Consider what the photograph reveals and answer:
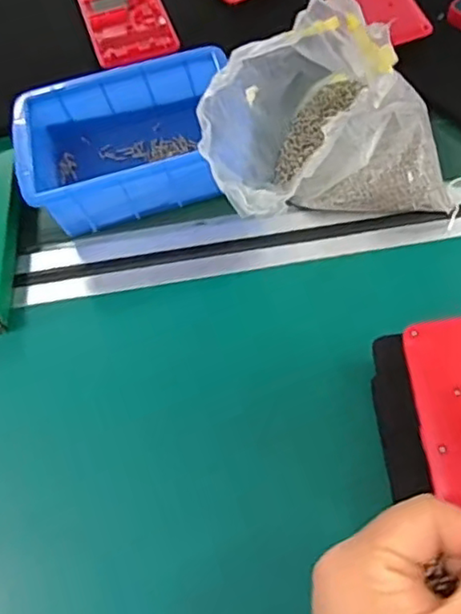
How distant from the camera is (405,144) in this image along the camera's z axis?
1.304 feet

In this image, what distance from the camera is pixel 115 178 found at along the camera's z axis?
0.414m

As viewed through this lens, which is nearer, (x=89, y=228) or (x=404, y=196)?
(x=404, y=196)

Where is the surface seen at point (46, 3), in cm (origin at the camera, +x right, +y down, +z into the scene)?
(-15.1, -25.6, 53.1)

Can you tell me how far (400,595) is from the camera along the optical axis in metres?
0.213

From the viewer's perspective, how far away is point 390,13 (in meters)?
0.462

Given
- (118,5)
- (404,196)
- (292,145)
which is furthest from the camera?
(118,5)

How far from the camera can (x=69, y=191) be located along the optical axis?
41.5 centimetres

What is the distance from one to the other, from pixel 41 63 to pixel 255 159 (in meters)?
0.217

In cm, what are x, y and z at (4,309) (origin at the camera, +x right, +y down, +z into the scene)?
(-13.8, -0.1, 42.0)

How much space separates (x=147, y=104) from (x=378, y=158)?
17.8cm

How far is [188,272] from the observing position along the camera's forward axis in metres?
0.431

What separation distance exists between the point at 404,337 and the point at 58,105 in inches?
11.61

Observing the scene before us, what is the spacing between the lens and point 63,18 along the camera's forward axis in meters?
0.526

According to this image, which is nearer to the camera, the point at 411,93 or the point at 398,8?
the point at 411,93

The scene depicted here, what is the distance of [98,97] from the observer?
45.3 centimetres

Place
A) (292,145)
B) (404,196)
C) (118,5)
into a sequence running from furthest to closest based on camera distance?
(118,5)
(292,145)
(404,196)

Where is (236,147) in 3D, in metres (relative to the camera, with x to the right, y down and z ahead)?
(0.005, -0.098, 0.376)

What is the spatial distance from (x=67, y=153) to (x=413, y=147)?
9.84 inches

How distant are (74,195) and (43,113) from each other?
0.079 meters

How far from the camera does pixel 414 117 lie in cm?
39.6

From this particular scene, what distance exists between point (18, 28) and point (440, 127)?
0.346 m

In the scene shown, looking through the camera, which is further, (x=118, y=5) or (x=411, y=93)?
(x=118, y=5)
